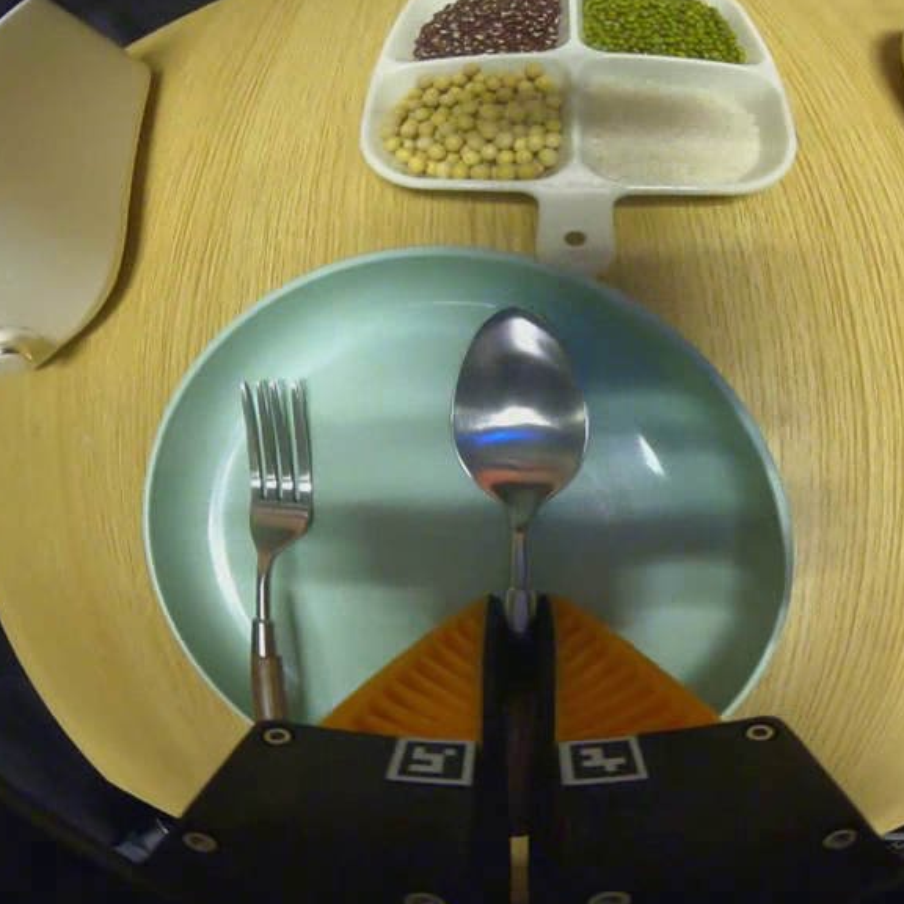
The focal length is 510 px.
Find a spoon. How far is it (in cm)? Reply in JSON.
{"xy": [518, 402], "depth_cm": 14.8}
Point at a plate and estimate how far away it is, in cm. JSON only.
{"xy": [658, 539], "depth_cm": 15.1}
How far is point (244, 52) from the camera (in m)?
0.21
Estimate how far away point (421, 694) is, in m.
0.09
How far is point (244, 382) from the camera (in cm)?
15.9
